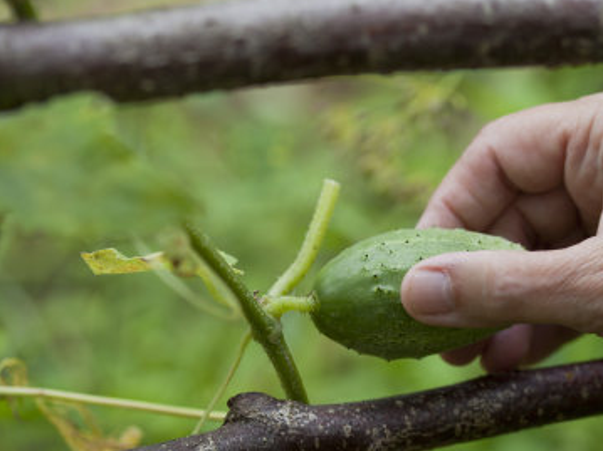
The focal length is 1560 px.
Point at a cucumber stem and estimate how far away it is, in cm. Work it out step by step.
Position in the image: (252, 316)
Edges: (188, 223), (308, 403)
Apparent size = √((308 − 188)² + (403 − 223)²) = 216 px
True size ≈ 6.5 cm
Depth = focal length × true size ÷ apparent size = 1560 × 6.5 ÷ 216 = 46.9 cm
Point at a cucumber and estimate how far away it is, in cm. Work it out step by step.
Position in the image: (378, 292)
Edges: (316, 326), (516, 243)
Apparent size = √((516 − 316)² + (326 − 243)²) = 217 px
True size ≈ 6.8 cm
Depth = focal length × true size ÷ apparent size = 1560 × 6.8 ÷ 217 = 48.9 cm
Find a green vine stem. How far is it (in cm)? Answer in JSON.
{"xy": [94, 401], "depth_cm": 51.3}
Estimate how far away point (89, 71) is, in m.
0.378
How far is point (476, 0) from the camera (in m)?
0.399
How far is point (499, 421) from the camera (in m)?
0.493
